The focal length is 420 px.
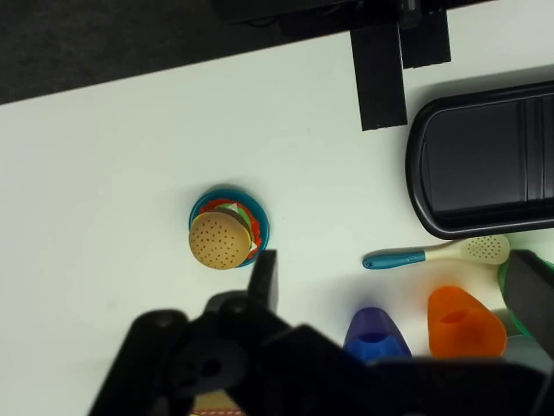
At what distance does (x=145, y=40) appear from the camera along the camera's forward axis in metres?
1.257

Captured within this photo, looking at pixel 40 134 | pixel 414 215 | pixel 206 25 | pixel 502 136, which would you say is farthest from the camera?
pixel 206 25

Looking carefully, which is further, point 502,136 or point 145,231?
point 145,231

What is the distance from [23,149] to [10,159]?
2.2 centimetres

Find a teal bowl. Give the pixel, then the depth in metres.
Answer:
(262, 216), 0.504 metres

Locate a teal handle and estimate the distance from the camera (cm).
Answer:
[399, 258], 49.5 cm

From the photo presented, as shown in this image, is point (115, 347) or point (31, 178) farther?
point (115, 347)

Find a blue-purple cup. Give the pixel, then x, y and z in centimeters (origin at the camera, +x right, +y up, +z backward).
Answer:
(374, 335), at (10.6, -13.9, -45.4)

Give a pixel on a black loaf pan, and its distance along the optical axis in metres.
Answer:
(474, 156), 0.453 metres

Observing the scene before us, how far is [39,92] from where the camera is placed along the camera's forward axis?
1.345 meters

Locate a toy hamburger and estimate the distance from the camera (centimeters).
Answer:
[220, 240], 46.4 centimeters

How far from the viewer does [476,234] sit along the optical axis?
0.447 meters

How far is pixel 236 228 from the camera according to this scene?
46.2 centimetres

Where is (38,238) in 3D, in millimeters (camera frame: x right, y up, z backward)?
(-306, -39, -571)

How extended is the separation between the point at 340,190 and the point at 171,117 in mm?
214

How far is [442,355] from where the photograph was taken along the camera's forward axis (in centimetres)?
41.9

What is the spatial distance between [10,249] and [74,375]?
0.198 m

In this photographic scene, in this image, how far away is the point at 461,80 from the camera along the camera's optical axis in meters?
0.441

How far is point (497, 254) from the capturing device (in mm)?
473

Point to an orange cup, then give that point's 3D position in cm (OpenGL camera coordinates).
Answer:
(463, 331), at (19.0, -12.7, -42.0)

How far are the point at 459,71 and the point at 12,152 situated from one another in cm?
53.1

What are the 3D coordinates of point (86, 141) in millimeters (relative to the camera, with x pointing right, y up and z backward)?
(-226, 80, -524)

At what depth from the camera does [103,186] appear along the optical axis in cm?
53.7
